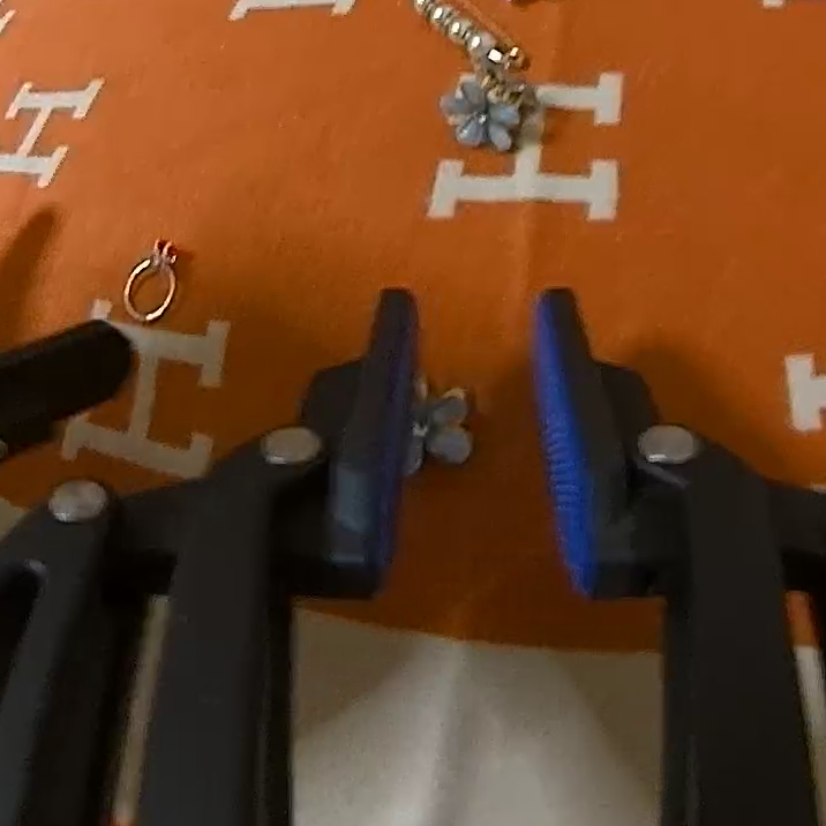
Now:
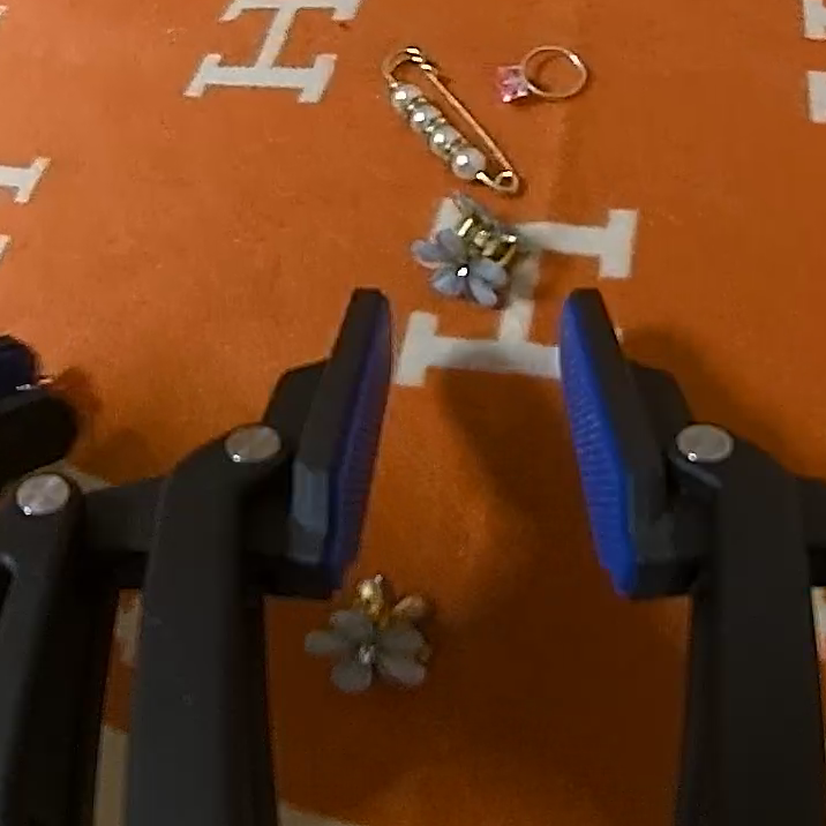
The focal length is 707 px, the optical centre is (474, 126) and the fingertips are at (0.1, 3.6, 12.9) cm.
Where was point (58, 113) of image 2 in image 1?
[108, 45]
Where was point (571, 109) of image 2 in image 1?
[563, 4]
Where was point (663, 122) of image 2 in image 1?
[640, 10]
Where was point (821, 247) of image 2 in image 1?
[778, 97]
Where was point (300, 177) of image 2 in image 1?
[337, 69]
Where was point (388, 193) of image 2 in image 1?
[414, 73]
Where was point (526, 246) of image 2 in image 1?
[533, 100]
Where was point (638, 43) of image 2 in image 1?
out of view
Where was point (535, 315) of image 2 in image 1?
[544, 154]
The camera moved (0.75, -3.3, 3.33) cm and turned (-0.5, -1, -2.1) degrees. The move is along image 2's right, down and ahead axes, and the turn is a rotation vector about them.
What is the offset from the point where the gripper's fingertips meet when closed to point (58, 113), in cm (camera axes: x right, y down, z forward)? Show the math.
Same point in image 1: (108, 45)
Lens distortion: too large to triangulate
Depth ≈ 20.5 cm
Right of the camera ≈ -13.8 cm
Down from the camera ≈ -0.4 cm
From the fingertips = (right, down, depth) − fingertips = (-13.8, -0.4, 20.5) − (0.1, 3.6, 12.9) = (-13.9, -4.0, 7.6) cm
Would the fingertips close on that exact spot? no
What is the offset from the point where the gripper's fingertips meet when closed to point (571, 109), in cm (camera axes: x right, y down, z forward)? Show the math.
Same point in image 1: (563, 4)
Lens distortion: small
Corrected for the turn = (563, 4) rotated by (0.5, 1, 2.1) degrees = (580, 1)
Parallax in y = 1 − 109 = -108 px
Pixels from centre = 1 − 126 = -125 px
Depth = (focal length × move down − pixels from centre × move ahead) / parallax = (707 × (-3.3) − (-125) × 3.33) / (-108) = (-2333.1 − (-416.25)) / (-108) = -1916.85 / (-108) = 17.7 cm
Right of the camera = (x − centre x) × depth / focal length = (571 − 474) × 17.7 / 707 = 2.4 cm
Down from the camera = (y − centre y) × depth / focal length = (109 − 126) × 17.7 / 707 = -0.4 cm
From the fingertips = (right, down, depth) − fingertips = (2.4, -0.4, 17.7) − (0.1, 3.6, 12.9) = (2.3, -4.0, 4.8) cm
Would the fingertips close on that exact spot? no
